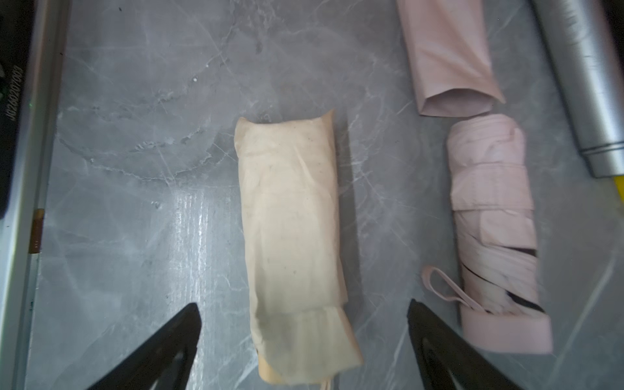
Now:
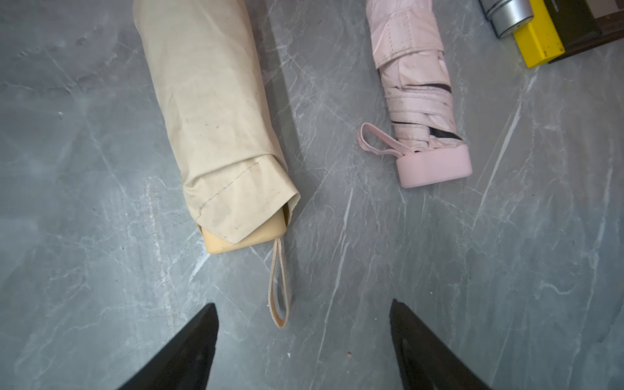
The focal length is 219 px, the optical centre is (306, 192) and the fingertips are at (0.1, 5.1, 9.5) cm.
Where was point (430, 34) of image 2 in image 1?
[519, 191]
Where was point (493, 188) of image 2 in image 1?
[571, 353]
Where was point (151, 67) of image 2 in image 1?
[244, 195]
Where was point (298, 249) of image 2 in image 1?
[342, 378]
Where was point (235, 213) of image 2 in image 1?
[295, 353]
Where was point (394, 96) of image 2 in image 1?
[469, 242]
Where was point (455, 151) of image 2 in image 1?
[535, 323]
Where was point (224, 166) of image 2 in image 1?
[294, 311]
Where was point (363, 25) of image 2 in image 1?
[441, 149]
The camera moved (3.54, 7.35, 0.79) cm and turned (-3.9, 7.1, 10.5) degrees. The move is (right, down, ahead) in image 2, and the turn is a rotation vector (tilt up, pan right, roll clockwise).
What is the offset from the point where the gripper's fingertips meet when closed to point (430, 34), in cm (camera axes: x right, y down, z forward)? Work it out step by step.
In image 1: (519, 191)
Lens distortion: small, but non-square pixels can throw off triangulation
Depth by eye ≈ 16.5 cm
Right of the camera ≈ 9.4 cm
Down from the camera ≈ -11.1 cm
From the fingertips = (right, down, depth) - fingertips = (9.4, -11.1, 16.5) - (0.1, 5.1, 9.5) = (9.3, -16.2, 7.0) cm
If I closed now, would that point be between the fingertips? no
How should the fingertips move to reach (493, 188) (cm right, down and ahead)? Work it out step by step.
In image 1: (571, 353)
Lens distortion: small, but non-square pixels can throw off triangulation
Depth by eye ≈ 20.3 cm
Right of the camera = (x - centre x) · depth / focal length = (493 - 306) · 20.3 / 219 = 17.3 cm
Down from the camera = (y - centre y) · depth / focal length = (188 - 192) · 20.3 / 219 = -0.4 cm
From the fingertips = (right, down, depth) - fingertips = (17.3, -0.4, 20.3) - (0.1, 5.1, 9.5) = (17.2, -5.5, 10.8) cm
If I closed now, would that point be between the fingertips? no
